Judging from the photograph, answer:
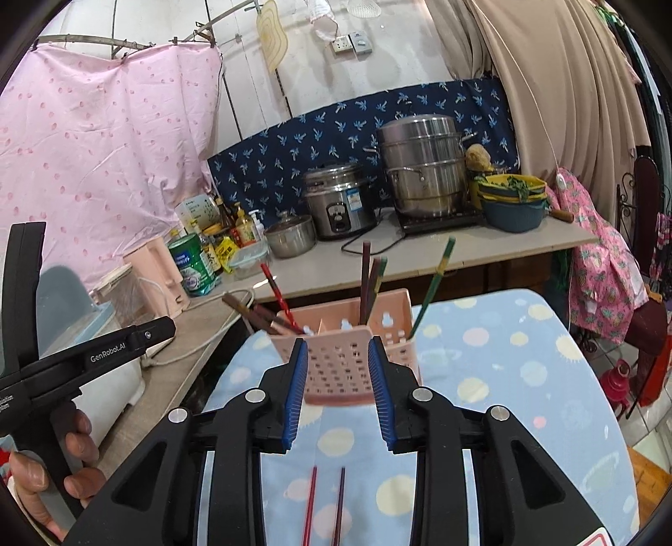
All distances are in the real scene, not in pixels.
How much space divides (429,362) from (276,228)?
696mm

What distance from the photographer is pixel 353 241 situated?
0.893 m

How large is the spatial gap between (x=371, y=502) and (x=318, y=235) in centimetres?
87.7

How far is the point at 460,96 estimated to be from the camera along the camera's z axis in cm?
80.8

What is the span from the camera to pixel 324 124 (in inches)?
37.95

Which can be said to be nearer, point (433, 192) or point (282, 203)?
point (433, 192)

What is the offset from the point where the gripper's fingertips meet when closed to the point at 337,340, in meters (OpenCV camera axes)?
(-0.001, 0.032, 0.174)

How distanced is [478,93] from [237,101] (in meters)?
1.141

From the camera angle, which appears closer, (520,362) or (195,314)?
(520,362)

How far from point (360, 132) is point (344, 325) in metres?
0.917

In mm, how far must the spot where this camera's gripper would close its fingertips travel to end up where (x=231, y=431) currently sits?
76

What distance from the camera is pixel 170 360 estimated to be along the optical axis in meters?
0.466

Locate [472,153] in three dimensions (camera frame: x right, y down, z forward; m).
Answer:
(0.473, -0.453, 0.742)

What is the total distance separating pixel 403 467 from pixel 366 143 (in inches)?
43.14

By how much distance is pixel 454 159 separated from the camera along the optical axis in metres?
0.666

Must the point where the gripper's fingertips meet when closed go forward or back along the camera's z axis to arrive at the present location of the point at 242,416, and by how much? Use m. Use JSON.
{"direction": "back", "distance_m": 0.063}

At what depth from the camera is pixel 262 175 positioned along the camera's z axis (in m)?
1.124

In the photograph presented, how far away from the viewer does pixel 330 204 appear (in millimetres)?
862

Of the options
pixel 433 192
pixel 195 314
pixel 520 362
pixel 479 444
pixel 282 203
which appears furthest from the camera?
pixel 282 203

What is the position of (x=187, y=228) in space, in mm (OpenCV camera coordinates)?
(-669, -241, 1004)

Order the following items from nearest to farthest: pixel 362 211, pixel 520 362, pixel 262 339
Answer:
pixel 520 362 → pixel 262 339 → pixel 362 211

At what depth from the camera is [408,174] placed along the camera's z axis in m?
0.709

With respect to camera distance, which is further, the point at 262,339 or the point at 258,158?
the point at 258,158

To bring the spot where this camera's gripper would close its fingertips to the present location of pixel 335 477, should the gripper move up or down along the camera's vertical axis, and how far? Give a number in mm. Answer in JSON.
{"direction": "down", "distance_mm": 207}

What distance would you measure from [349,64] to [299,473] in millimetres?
1415

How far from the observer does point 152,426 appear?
0.306 meters

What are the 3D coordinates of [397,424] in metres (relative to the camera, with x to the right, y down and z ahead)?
(0.018, 0.042, 0.068)
